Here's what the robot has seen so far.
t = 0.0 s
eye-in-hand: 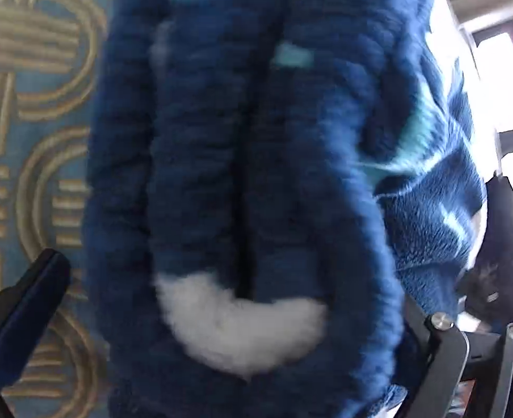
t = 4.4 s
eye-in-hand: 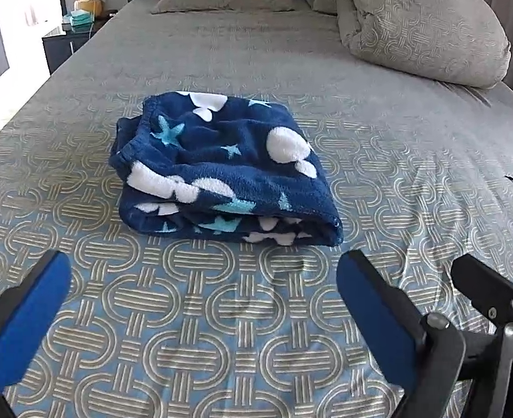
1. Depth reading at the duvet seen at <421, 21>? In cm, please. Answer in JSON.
{"value_cm": 78.9}
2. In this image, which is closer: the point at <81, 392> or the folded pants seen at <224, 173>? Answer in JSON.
{"value": "point at <81, 392>"}
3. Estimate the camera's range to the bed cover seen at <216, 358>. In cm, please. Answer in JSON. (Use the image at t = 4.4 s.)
{"value_cm": 30.2}
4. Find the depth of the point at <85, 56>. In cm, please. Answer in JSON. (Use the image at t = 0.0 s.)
{"value_cm": 10.6}
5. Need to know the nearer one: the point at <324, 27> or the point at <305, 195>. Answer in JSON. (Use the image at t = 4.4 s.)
{"value": "point at <305, 195>"}
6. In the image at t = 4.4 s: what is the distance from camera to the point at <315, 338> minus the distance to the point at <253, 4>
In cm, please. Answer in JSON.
{"value_cm": -98.7}
